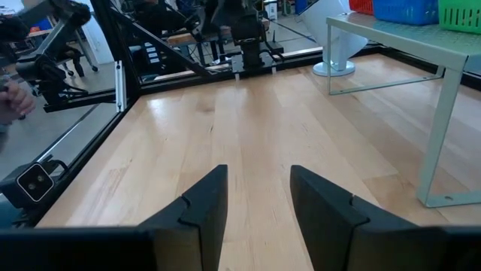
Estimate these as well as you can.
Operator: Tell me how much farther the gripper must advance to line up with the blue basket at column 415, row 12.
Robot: To be level with the blue basket at column 415, row 12, the gripper must still advance 20 cm.
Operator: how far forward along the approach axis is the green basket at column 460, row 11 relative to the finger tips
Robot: Along the tool axis, the green basket at column 460, row 11 sits beyond the tool tip by 14 cm.
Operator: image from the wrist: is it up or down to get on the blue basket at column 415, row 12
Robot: To point right at the blue basket at column 415, row 12, the image-frame shift for the gripper is up.
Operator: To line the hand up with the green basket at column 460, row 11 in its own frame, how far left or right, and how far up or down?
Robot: The sideways and vertical offset from the gripper's axis to the green basket at column 460, row 11 is 18 cm to the right and 8 cm up.
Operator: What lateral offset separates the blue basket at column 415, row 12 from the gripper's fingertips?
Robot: In the left-right direction, the blue basket at column 415, row 12 is displaced from the claw by 18 cm to the right.
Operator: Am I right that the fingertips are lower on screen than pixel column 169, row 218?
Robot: No.
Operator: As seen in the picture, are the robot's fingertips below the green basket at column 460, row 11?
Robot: Yes.
